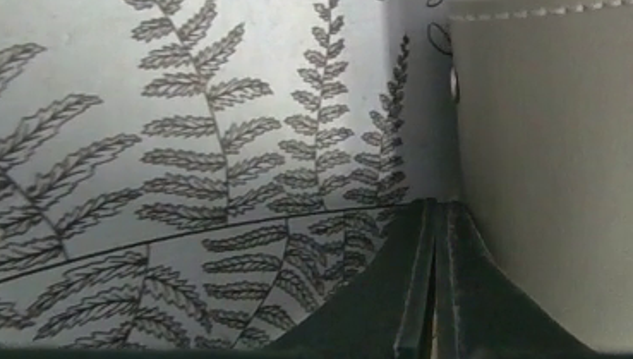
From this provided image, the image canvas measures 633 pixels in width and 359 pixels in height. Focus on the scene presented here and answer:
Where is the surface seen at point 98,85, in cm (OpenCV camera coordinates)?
(-2.8, -1.3, 10.3)

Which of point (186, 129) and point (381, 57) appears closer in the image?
point (186, 129)

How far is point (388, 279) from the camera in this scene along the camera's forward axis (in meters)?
0.102

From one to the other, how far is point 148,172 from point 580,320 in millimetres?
81

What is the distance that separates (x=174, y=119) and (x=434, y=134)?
59 mm

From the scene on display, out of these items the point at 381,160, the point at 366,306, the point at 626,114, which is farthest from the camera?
the point at 381,160

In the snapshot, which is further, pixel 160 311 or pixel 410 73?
pixel 410 73

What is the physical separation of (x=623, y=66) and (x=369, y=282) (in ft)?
0.178

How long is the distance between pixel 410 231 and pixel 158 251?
4.0 centimetres

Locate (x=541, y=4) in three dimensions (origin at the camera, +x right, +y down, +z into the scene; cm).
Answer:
(3.7, -2.9, 11.5)

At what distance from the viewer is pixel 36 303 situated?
0.342ft

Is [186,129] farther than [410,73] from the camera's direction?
No

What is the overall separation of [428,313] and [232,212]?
37mm

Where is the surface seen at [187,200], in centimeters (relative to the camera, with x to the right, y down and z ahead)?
(-1.8, 0.3, 11.5)

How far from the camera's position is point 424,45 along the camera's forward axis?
0.143 m

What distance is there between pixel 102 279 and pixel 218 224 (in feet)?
0.062

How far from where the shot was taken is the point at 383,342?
0.266 ft

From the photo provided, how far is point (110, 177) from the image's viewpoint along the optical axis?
0.107 m

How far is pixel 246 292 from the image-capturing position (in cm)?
12.7

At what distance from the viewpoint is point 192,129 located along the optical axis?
113 mm

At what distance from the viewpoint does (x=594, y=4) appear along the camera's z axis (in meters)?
0.111

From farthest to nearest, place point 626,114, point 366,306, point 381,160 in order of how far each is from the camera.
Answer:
point 381,160 → point 626,114 → point 366,306

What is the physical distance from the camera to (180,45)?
0.109m
